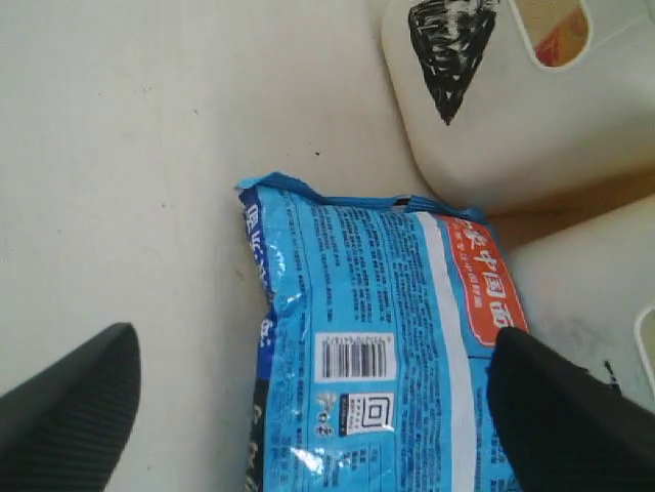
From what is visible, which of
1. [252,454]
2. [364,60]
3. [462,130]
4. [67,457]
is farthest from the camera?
[364,60]

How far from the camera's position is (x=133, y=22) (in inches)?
9.12

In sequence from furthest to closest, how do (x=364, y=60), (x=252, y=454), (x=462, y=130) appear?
(x=364, y=60)
(x=462, y=130)
(x=252, y=454)

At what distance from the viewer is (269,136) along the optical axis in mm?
254

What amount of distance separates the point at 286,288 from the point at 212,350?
3.9 centimetres

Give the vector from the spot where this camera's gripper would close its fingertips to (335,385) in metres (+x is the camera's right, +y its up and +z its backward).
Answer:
(0.004, -0.027, -0.066)

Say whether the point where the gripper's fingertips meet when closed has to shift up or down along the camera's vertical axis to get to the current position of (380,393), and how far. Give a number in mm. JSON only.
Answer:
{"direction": "down", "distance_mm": 32}

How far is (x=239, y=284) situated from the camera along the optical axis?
0.216m

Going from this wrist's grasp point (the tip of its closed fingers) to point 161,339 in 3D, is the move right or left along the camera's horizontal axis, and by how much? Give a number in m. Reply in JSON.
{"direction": "left", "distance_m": 0.061}

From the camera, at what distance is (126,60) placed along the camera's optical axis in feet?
0.732

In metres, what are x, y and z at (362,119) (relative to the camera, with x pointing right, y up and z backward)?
(0.022, 0.062, -0.298)

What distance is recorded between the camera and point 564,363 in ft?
0.321

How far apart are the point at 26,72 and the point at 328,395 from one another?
6.64 inches

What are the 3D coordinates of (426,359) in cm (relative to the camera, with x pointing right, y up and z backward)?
(4.0, -5.3, -20.0)

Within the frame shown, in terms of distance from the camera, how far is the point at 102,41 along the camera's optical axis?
8.66 inches

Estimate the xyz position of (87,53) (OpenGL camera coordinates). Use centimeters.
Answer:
(-10.0, 7.2, -21.4)

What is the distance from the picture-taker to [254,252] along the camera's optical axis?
0.682 feet

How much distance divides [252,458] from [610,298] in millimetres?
160

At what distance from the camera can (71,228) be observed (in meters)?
0.186

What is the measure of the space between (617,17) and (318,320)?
0.536 ft

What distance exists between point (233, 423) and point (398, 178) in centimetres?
16.6

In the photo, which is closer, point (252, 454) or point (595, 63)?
point (252, 454)

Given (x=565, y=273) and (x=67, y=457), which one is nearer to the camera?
(x=67, y=457)

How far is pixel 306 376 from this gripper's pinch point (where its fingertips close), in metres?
0.069

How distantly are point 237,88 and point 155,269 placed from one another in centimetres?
10.4

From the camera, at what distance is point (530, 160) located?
253mm

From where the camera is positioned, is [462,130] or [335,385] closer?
[335,385]
